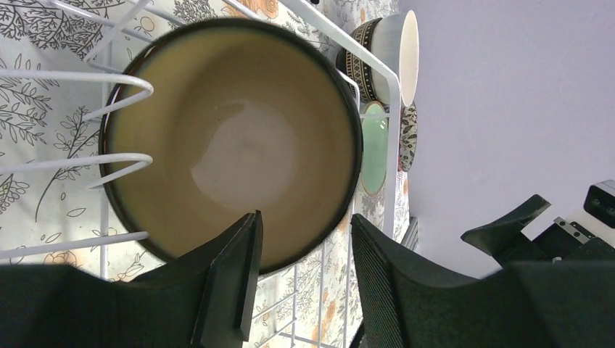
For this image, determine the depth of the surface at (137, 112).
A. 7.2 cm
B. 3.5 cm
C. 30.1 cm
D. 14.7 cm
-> D
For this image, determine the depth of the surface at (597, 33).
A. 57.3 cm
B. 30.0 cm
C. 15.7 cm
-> A
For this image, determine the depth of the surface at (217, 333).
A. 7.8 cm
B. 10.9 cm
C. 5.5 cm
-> A
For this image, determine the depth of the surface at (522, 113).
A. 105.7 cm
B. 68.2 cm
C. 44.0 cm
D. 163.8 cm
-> B
